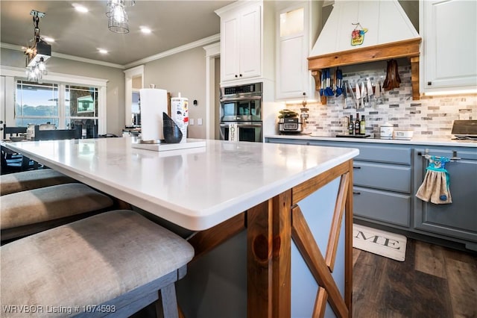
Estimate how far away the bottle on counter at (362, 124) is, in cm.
293.0
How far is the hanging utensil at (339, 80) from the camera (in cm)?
303.3
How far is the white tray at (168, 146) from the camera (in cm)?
123.5
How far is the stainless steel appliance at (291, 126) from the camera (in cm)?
322.3
